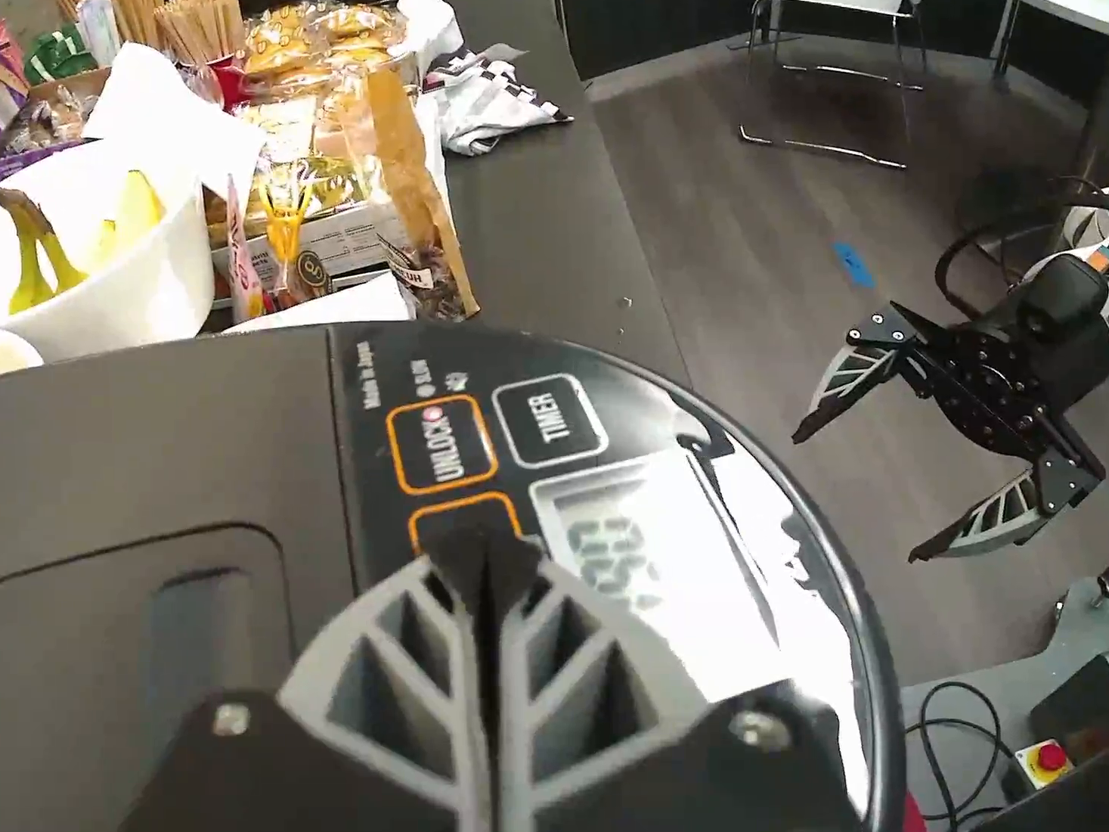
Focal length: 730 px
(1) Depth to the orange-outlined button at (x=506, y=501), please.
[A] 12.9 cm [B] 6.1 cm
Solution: [A]
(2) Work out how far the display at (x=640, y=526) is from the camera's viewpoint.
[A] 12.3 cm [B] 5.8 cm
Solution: [A]
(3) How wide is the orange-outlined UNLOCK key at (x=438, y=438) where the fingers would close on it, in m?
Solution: 0.019 m
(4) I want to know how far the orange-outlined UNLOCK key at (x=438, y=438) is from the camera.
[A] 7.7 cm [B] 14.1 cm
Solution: [B]
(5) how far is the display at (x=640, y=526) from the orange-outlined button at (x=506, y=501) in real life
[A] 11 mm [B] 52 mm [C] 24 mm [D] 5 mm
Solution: [C]
